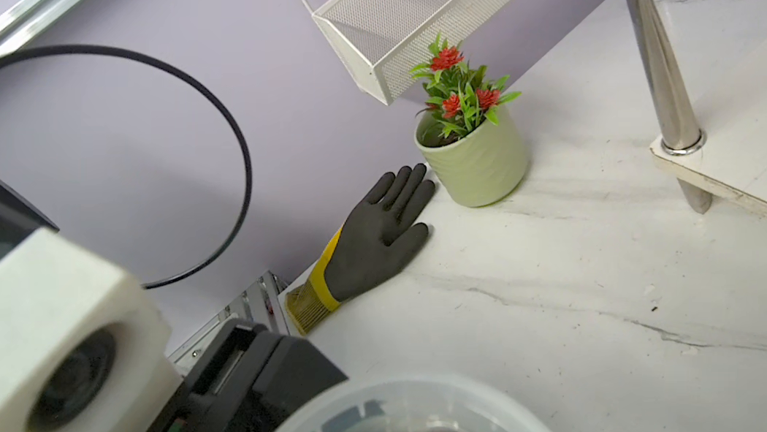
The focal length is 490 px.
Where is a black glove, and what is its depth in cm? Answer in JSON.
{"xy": [381, 239], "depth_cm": 57.4}
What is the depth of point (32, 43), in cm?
51.1
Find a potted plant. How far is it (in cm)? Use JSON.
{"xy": [469, 138], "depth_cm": 48.7}
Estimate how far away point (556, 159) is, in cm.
54.2
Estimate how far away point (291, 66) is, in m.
0.610
